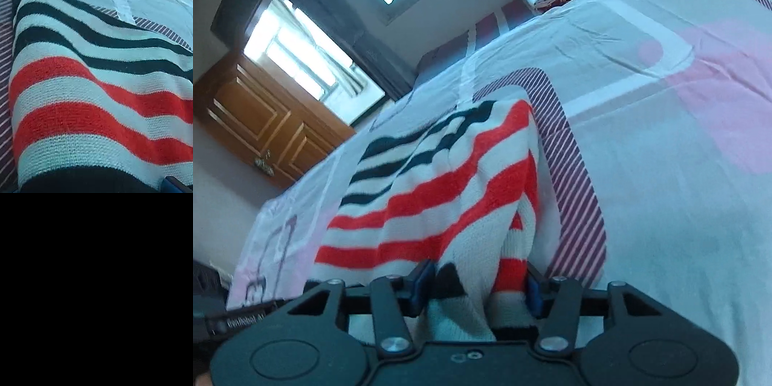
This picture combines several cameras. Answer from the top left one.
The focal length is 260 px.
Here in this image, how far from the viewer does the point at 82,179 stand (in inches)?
3.92

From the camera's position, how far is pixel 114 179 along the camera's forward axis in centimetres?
10.4

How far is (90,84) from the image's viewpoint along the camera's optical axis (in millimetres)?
144

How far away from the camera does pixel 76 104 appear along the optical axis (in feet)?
0.411

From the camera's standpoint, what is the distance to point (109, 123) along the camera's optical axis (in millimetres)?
129

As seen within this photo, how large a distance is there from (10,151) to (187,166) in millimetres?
112

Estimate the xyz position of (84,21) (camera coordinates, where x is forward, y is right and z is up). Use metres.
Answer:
(0.211, -0.010, 0.063)

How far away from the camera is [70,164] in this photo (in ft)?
0.336

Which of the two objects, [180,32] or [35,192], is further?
[180,32]

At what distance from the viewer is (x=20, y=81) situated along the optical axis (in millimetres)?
140

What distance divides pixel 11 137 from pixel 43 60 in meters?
0.052

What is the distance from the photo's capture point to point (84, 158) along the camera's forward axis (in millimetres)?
105

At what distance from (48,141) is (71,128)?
1.2cm

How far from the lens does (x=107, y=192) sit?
100 millimetres

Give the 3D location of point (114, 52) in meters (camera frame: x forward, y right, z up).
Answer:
(0.213, 0.014, 0.036)

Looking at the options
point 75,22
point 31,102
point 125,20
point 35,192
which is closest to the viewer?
point 35,192

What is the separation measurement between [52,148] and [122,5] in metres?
0.275

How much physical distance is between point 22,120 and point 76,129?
0.092 ft

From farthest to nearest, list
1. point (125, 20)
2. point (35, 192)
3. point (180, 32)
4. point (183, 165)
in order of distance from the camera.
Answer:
point (180, 32)
point (125, 20)
point (183, 165)
point (35, 192)

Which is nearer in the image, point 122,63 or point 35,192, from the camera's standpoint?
point 35,192

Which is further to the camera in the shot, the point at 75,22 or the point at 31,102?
the point at 75,22

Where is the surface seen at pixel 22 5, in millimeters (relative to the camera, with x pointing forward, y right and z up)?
(195, -59, 74)

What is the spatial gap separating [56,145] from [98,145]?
0.060ft
